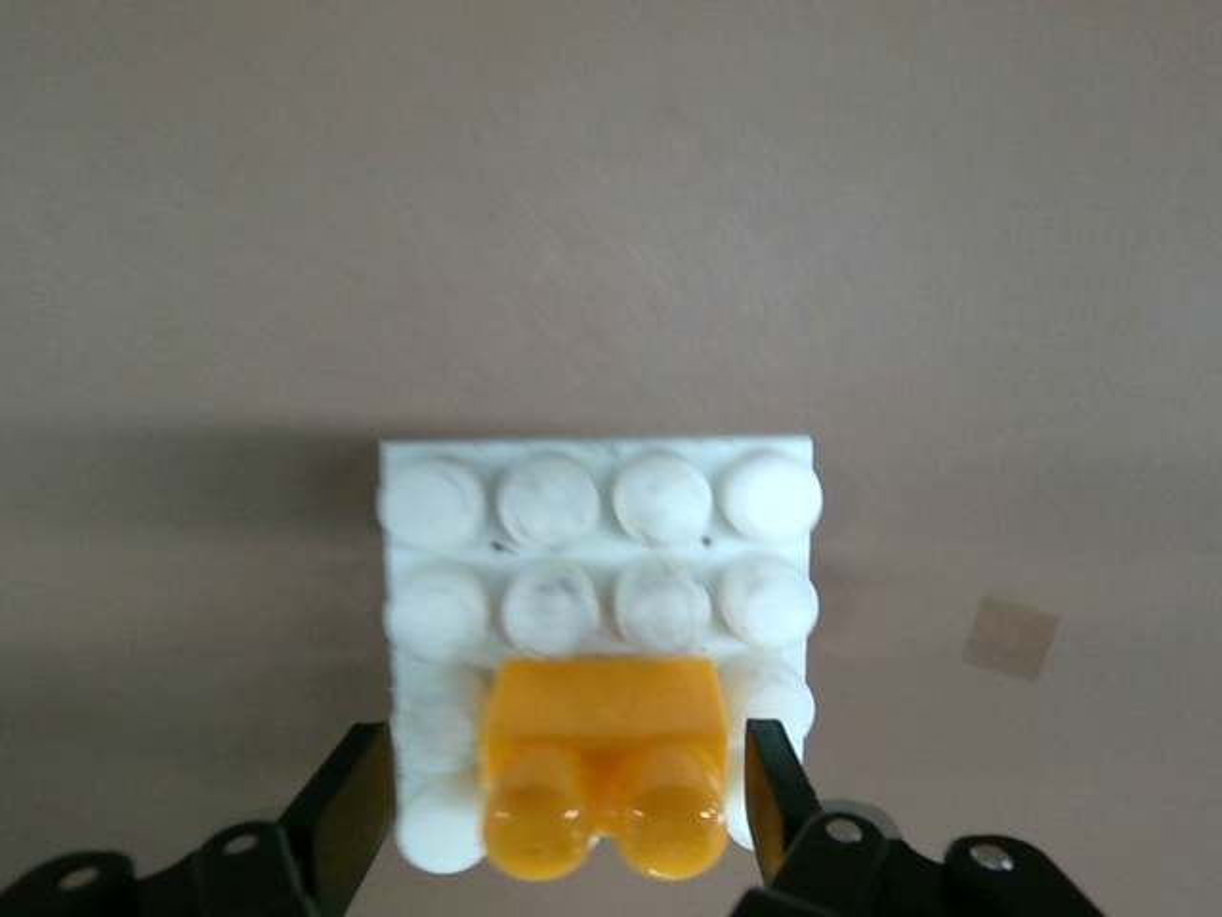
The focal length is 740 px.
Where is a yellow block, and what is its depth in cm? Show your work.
Position in the image: (602, 753)
Edges: (482, 768), (726, 768)
Size in the image = 726 − 482 = 244 px
True size ≈ 5.9 cm
Depth = focal length × true size / size in the image = 740 × 5.9 / 244 = 17.9 cm
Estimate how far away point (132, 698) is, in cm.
22.3
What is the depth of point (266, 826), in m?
0.11
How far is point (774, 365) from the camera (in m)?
0.23
